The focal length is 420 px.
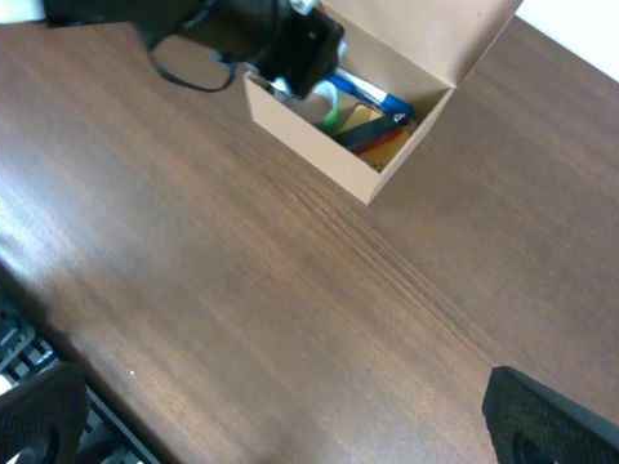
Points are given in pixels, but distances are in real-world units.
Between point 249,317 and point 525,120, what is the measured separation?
44.6cm

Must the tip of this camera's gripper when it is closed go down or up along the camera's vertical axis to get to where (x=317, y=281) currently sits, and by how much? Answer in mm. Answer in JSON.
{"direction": "down", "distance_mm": 26}

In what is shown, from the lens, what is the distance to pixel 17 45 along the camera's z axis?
0.58m

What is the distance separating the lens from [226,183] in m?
0.54

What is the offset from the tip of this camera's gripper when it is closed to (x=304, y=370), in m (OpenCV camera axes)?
(0.000, 0.126, 0.392)

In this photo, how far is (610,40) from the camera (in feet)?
1.81

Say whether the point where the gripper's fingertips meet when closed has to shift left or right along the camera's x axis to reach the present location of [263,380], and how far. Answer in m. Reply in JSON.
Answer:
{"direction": "left", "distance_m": 0.048}

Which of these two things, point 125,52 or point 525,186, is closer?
point 525,186

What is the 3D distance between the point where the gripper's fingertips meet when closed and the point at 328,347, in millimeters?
412

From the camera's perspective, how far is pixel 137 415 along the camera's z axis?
1.540ft

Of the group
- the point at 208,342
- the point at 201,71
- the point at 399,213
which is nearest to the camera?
the point at 208,342

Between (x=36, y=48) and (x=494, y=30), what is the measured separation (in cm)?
60.9

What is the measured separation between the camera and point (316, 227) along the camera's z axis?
528 mm

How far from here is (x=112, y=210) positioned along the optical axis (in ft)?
1.73

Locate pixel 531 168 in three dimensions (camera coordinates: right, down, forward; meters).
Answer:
(0.288, -0.083, 0.555)

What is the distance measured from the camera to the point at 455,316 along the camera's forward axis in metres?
0.51

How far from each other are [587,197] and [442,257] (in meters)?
0.20

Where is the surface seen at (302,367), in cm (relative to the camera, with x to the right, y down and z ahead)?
(-0.9, 15.8, 48.7)

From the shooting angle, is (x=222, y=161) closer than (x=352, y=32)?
No

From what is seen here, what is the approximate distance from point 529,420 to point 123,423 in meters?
0.50

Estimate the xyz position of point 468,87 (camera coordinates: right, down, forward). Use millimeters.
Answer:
(217, -199, 582)

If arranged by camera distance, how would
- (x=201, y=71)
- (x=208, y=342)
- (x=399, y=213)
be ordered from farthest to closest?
(x=201, y=71), (x=399, y=213), (x=208, y=342)

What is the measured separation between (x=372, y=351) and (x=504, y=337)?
15.7 centimetres

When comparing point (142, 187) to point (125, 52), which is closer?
point (142, 187)

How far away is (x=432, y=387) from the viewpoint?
485 mm

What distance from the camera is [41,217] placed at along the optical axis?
523mm

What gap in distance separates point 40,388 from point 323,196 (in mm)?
474
